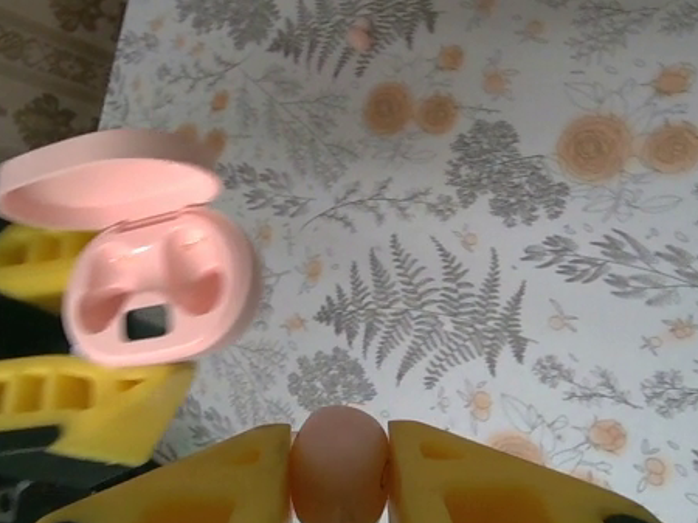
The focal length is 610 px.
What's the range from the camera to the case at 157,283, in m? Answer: 0.161 m
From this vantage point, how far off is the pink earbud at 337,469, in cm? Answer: 8.3 cm
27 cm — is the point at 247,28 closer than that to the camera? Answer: no
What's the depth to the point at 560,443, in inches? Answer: 13.9 in
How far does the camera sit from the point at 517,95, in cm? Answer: 38.2 cm
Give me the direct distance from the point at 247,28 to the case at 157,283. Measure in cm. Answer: 41.9 cm
